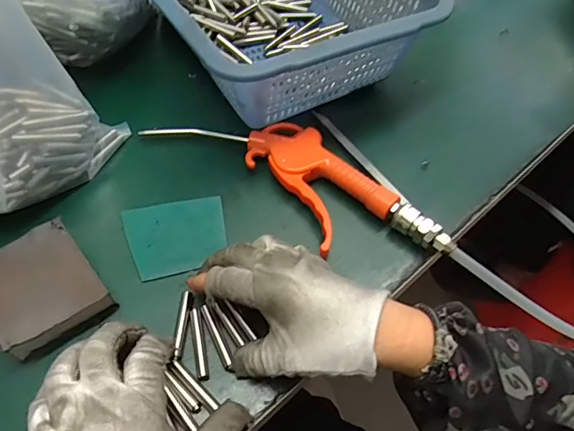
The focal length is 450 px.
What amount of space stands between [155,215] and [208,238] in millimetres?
50

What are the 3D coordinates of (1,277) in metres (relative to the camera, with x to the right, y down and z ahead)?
(-0.195, 0.042, 0.307)

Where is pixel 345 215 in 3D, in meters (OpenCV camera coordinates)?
(0.049, 0.000, 0.378)

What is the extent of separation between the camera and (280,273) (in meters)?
0.274

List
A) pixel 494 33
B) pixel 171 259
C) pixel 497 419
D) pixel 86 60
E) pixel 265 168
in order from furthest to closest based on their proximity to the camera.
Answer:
pixel 494 33 → pixel 86 60 → pixel 265 168 → pixel 171 259 → pixel 497 419

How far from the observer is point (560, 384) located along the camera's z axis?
254 millimetres

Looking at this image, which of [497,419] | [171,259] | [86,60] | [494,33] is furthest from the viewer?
[494,33]

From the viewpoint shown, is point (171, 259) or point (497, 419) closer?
point (497, 419)

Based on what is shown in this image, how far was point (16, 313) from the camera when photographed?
0.963 feet

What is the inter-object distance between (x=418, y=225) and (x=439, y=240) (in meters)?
0.019

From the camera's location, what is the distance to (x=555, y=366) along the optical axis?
25.8 centimetres

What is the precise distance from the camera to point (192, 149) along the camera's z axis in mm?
414

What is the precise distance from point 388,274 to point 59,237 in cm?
24.5

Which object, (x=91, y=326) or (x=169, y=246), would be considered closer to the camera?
(x=91, y=326)

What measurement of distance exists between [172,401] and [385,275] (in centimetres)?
17.4

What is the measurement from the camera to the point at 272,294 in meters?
0.266

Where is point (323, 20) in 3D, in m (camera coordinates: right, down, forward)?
(0.042, -0.227, 0.525)

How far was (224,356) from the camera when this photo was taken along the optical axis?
0.981 ft

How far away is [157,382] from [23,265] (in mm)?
137

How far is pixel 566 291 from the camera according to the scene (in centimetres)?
84.3

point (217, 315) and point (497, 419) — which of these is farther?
point (217, 315)

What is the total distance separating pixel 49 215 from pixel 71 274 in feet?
0.299

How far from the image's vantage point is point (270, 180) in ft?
1.283
